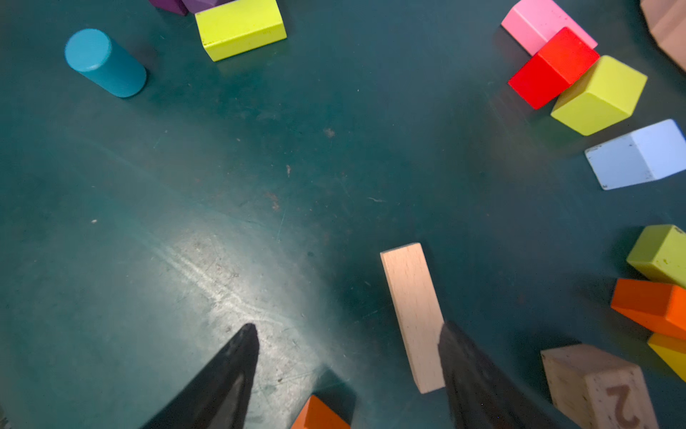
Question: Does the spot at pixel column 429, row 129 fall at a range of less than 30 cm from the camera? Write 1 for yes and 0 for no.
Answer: 1

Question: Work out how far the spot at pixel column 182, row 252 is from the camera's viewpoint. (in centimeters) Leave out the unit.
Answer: 16.1

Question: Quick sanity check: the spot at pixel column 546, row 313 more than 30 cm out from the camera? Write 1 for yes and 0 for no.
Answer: 0

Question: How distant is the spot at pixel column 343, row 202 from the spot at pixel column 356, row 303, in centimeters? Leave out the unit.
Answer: 6.3

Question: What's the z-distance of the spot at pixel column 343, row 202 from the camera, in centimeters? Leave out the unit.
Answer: 16.9

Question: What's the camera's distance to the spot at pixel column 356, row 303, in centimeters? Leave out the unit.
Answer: 15.8

